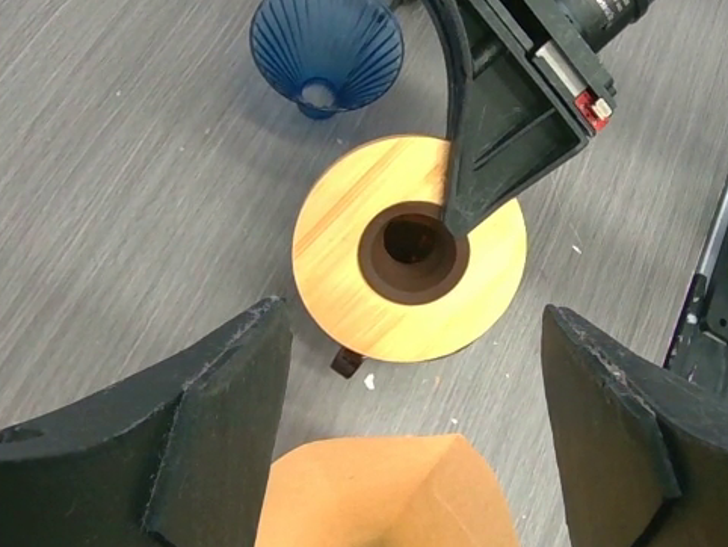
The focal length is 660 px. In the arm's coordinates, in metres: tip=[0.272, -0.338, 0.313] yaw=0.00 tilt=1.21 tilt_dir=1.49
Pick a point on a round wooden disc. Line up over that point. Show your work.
Round wooden disc: at (390, 173)
Spot straight below the gripper: (319, 406)
Error right in the picture ≈ 0.018 m
Error up in the picture ≈ 0.102 m
Picture right, in the arm's axes = (cos(yaw), sin(yaw)) = (cos(0.00), sin(0.00)) = (1.000, 0.000)
Picture up, in the arm's axes = (-sin(yaw), cos(yaw)) = (0.000, 1.000)
Move = error right × picture right + error up × picture up = 0.018 × (1.000, 0.000) + 0.102 × (0.000, 1.000) = (0.018, 0.102) m
Goal = tip + move = (0.272, -0.338) + (0.018, 0.102) = (0.290, -0.236) m
Distance to move = √(0.018² + 0.102²) = 0.104 m
Lined up to begin with (within 0.02 m)? 0.104 ≥ 0.02, so no
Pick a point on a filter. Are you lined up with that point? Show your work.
Filter: at (323, 27)
Spot straight below the gripper: (319, 406)
Error right in the picture ≈ -0.015 m
Error up in the picture ≈ 0.245 m
Picture right, in the arm's axes = (cos(yaw), sin(yaw)) = (cos(0.00), sin(0.00)) = (1.000, 0.000)
Picture up, in the arm's axes = (-sin(yaw), cos(yaw)) = (0.000, 1.000)
Move = error right × picture right + error up × picture up = -0.015 × (1.000, 0.000) + 0.245 × (0.000, 1.000) = (-0.015, 0.245) m
Goal = tip + move = (0.272, -0.338) + (-0.015, 0.245) = (0.257, -0.093) m
Distance to move = √((-0.015)² + 0.245²) = 0.245 m
Lined up (within 0.02 m)? 0.245 ≥ 0.02, so no
